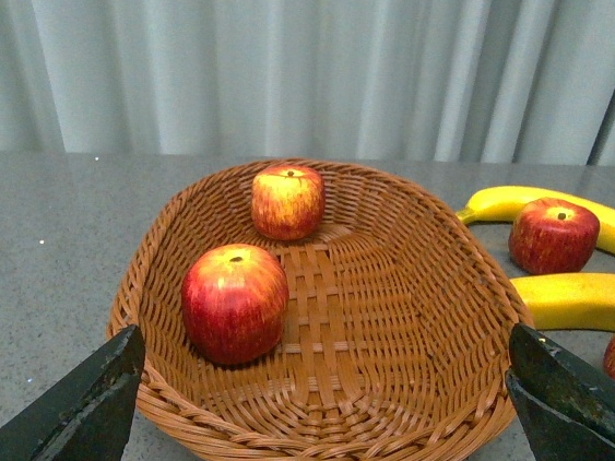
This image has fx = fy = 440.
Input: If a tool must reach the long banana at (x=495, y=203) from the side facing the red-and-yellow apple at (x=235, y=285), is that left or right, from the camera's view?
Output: left
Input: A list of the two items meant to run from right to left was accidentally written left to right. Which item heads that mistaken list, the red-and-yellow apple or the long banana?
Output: the red-and-yellow apple
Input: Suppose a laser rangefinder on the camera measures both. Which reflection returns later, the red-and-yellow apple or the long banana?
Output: the long banana
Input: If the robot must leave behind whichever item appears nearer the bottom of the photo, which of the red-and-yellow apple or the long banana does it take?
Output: the long banana
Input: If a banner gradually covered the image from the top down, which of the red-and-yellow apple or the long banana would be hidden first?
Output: the long banana
